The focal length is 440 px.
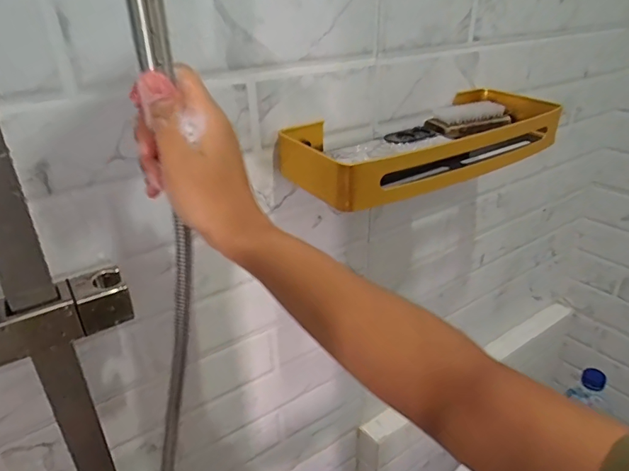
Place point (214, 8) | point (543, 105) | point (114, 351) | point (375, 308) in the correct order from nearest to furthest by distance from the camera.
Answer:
point (375, 308)
point (214, 8)
point (114, 351)
point (543, 105)

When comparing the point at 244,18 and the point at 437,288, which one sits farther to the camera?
the point at 437,288

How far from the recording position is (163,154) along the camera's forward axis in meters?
0.268

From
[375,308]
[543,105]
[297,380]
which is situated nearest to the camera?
[375,308]

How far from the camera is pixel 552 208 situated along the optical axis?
83.9 centimetres

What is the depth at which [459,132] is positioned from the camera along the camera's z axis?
523 mm

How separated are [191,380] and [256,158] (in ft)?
0.879

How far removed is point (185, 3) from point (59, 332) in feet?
0.901

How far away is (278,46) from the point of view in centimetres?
40.9

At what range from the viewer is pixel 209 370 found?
1.712ft

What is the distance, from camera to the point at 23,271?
0.313 m

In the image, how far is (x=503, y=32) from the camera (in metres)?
0.572

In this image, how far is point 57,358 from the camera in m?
0.347

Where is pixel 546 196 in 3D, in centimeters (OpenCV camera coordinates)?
(42.9, -7.3, 81.9)

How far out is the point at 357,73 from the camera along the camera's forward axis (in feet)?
1.544

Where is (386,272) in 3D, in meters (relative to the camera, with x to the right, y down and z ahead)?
(0.101, 0.052, 0.621)

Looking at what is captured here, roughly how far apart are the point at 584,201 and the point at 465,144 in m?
0.646

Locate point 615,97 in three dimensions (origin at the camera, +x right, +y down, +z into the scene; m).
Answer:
(0.548, -0.252, 0.805)

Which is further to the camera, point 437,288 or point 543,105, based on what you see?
point 437,288

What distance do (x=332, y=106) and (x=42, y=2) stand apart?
0.264 m

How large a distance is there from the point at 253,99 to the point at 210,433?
418 millimetres

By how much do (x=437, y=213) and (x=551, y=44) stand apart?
0.970 feet

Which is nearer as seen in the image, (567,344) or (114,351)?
(114,351)
